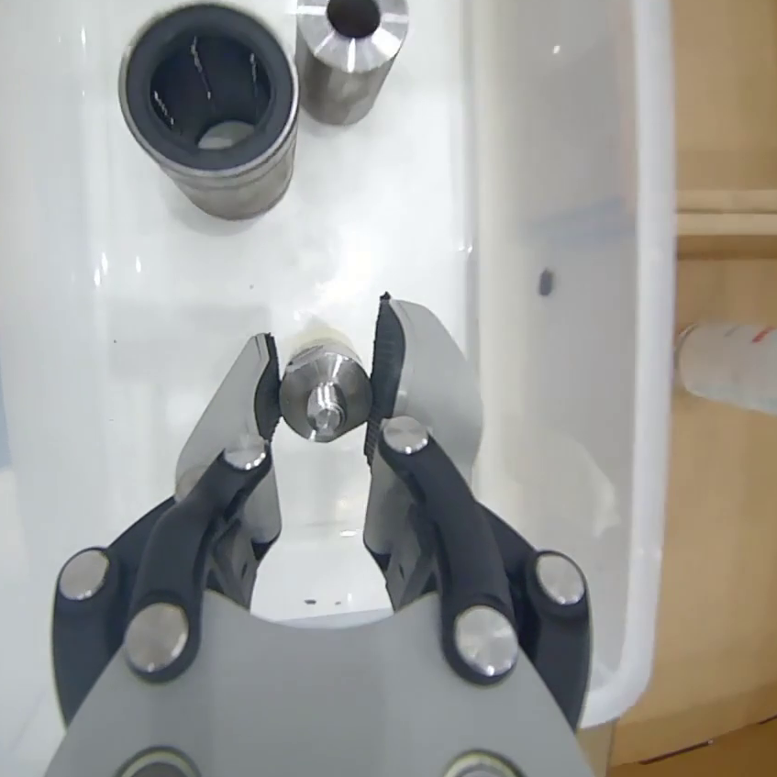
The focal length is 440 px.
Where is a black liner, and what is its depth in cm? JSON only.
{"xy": [212, 128], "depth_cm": 18.9}
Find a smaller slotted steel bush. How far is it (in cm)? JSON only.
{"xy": [349, 51], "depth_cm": 14.6}
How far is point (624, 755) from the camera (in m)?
0.249
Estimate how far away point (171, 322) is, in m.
0.196
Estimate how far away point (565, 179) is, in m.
0.144
